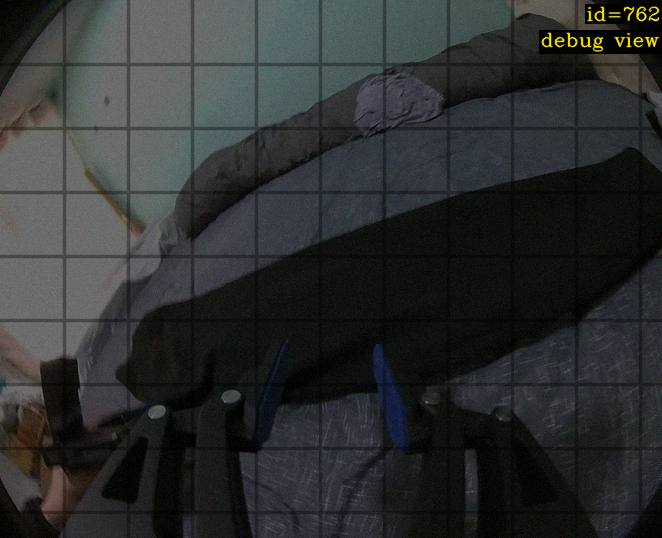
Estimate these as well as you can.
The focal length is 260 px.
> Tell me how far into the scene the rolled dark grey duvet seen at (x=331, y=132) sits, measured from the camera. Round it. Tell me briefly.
Somewhere near 70 centimeters.
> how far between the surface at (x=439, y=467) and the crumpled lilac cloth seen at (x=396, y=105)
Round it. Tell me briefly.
approx 78 centimeters
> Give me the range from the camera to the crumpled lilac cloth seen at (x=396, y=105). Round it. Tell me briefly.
Close to 58 centimeters.
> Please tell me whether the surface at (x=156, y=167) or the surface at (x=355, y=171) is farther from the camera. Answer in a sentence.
The surface at (x=156, y=167) is the farther one.
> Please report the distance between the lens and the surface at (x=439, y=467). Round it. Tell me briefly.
Close to 5 centimeters.
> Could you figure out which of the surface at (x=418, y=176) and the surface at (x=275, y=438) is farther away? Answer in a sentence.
It's the surface at (x=418, y=176).
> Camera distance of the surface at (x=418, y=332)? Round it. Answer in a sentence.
It's about 17 centimeters away.
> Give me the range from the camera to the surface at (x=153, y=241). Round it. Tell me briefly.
Estimated at 112 centimeters.
